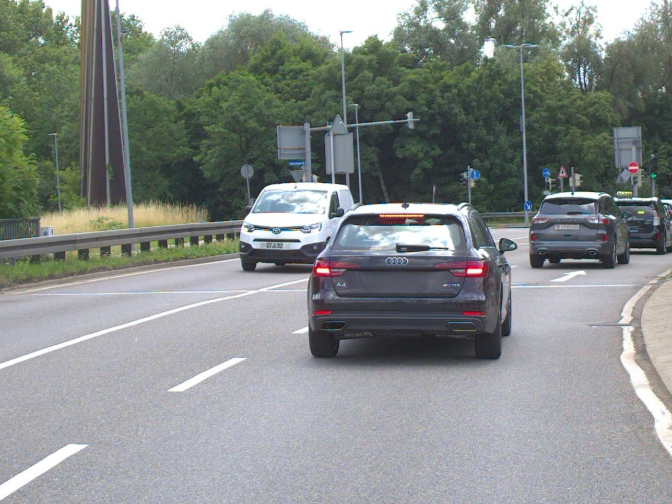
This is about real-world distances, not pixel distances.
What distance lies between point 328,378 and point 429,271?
1.35 meters

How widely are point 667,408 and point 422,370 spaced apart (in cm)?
339

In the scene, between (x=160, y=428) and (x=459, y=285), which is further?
(x=459, y=285)

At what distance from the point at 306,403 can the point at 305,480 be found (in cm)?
354

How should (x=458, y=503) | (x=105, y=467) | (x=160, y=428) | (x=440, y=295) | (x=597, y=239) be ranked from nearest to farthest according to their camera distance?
(x=458, y=503), (x=105, y=467), (x=160, y=428), (x=440, y=295), (x=597, y=239)

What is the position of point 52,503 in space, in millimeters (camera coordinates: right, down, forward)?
(-1410, 1243, 8936)

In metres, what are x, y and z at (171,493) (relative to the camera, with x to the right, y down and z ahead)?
(-0.85, 1.23, 9.24)

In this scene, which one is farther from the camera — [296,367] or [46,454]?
[296,367]

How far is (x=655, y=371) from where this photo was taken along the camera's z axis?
15.2 m

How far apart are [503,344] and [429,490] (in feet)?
21.5

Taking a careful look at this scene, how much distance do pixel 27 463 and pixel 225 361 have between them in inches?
253

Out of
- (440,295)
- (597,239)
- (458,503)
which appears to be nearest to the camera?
(458,503)

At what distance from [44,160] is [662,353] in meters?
26.0

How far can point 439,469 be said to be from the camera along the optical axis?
399 inches

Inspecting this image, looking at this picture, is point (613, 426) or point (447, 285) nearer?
point (613, 426)

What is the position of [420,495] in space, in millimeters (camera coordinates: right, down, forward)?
(436, 1252, 9284)

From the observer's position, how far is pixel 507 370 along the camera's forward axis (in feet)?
51.4

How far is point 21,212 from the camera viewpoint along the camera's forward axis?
39263 millimetres

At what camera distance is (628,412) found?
12.6 m

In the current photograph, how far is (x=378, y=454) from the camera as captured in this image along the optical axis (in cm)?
1071

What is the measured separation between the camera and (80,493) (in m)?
9.11

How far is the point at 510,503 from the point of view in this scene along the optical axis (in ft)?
29.4

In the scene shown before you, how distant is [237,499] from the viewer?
9100 millimetres
